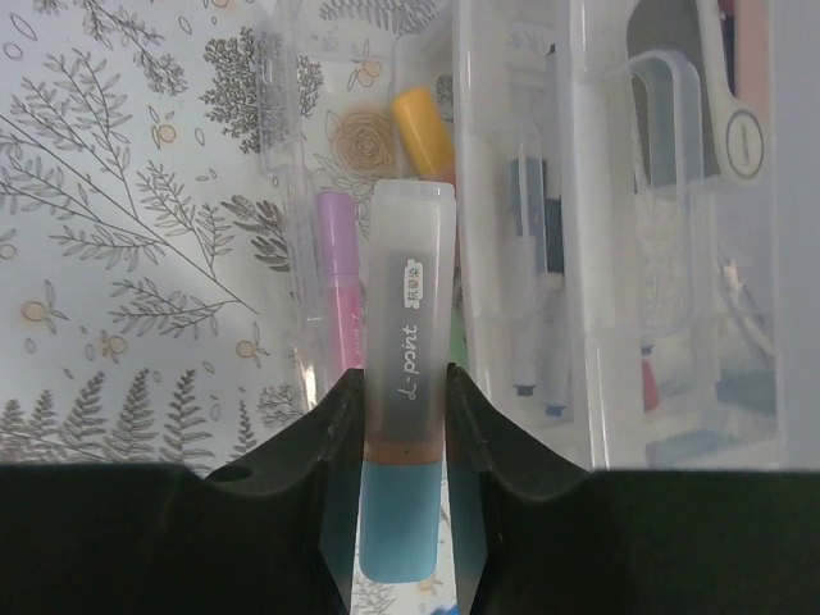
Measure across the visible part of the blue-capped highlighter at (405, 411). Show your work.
Actual span ≈ 10.8 cm
Opposite edges: (400, 581), (414, 181)
Span in the image = √((414 - 400)² + (581 - 181)²) = 400 px
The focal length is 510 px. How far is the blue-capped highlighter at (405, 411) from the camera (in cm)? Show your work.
Depth = focal length × actual span / span in the image = 510 × 10.8 / 400 = 13.8 cm
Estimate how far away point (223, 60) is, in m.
0.241
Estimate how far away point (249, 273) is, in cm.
24.9
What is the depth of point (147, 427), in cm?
23.1
